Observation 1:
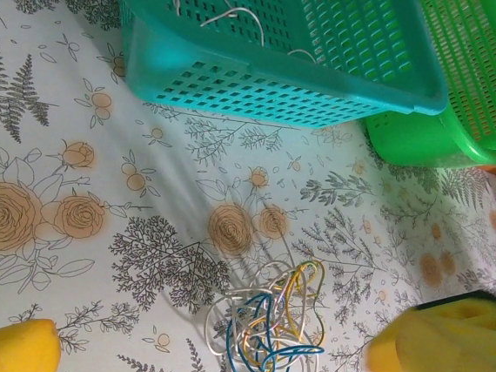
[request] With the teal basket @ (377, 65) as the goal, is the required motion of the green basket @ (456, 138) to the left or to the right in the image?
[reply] left
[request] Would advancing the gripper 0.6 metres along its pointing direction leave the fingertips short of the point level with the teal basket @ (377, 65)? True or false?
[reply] False
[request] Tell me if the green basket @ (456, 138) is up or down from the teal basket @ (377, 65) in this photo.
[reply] down
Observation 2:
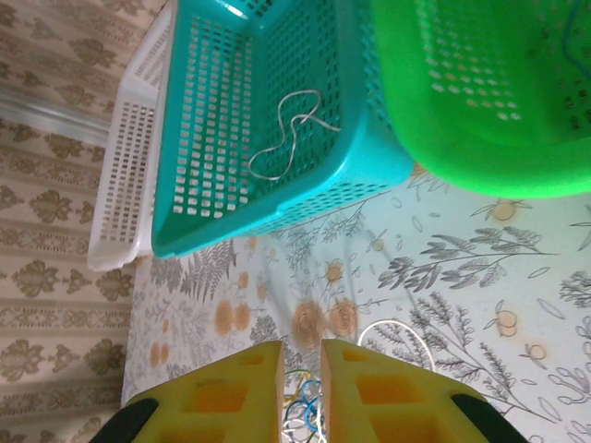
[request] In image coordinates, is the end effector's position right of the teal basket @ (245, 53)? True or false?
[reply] True
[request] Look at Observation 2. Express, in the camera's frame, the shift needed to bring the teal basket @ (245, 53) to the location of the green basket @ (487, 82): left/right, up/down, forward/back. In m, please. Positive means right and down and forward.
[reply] +0.165, +0.139, -0.264
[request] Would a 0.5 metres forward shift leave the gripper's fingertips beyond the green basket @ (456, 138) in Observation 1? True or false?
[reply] True
